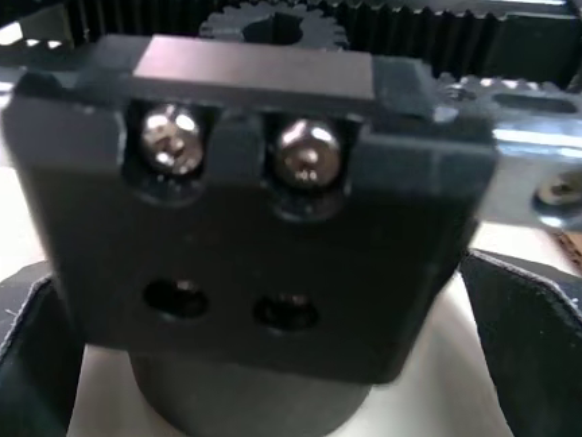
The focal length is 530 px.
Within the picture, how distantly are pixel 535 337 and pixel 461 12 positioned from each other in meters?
0.044

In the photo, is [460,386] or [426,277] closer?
[426,277]

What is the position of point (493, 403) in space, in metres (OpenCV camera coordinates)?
(0.035, 0.032, 0.095)

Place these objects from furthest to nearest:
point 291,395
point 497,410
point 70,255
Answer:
point 497,410, point 291,395, point 70,255

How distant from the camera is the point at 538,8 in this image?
66mm

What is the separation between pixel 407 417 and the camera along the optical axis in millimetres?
92

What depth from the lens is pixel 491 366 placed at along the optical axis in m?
0.089

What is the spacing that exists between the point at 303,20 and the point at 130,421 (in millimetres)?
68

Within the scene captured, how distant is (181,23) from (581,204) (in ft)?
0.160

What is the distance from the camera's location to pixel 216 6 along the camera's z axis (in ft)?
0.211

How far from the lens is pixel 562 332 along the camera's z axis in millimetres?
70

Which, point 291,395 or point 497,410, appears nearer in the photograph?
point 291,395

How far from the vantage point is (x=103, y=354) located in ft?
0.310

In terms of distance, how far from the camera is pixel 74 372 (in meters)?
0.083

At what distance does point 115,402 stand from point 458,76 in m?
0.073

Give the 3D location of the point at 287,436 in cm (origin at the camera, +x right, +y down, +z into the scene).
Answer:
(-0.1, 3.3, 8.1)

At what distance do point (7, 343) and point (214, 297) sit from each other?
0.030m

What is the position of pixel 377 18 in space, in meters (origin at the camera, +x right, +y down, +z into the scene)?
(0.010, -0.024, 0.065)

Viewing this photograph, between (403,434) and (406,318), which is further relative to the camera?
(403,434)

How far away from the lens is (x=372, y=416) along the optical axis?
0.092 meters

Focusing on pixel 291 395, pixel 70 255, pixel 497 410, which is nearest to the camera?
pixel 70 255

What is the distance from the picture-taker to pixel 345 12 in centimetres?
6.5
